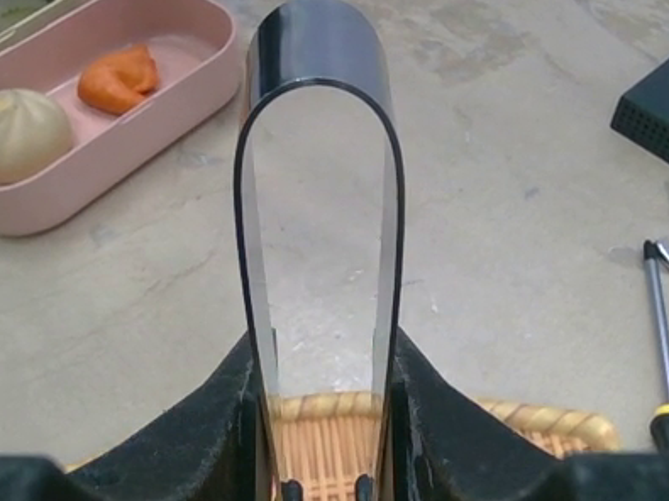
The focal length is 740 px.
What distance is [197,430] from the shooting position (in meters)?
0.089

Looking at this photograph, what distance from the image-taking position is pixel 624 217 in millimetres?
392

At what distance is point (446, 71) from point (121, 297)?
9.67 inches

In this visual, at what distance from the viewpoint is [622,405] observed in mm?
328

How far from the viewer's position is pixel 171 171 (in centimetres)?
41.8

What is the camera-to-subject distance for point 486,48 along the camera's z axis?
0.481 m

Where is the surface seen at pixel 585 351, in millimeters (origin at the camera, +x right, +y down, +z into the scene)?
(117, 47, 345)

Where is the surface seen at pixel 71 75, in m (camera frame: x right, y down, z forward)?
(-0.164, -0.109, 0.454)

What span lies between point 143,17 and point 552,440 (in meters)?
0.358

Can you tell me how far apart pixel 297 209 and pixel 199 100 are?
0.291 ft

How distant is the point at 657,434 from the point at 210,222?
23.8 cm

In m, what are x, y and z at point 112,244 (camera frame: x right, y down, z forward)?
(-0.117, -0.003, 0.387)

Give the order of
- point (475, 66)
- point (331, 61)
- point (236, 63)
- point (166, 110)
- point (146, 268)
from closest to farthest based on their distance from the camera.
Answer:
point (331, 61), point (146, 268), point (166, 110), point (236, 63), point (475, 66)

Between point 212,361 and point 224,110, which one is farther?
point 224,110

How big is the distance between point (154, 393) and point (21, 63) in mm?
224

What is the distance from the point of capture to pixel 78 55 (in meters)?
0.453

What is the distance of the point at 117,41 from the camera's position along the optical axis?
470mm

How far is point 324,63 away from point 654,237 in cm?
34.4

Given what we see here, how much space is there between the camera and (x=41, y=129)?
15.58 inches

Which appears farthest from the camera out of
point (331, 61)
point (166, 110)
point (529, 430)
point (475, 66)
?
point (475, 66)

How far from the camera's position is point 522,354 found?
343 millimetres

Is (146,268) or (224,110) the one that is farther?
(224,110)

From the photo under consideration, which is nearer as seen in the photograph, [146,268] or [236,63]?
[146,268]
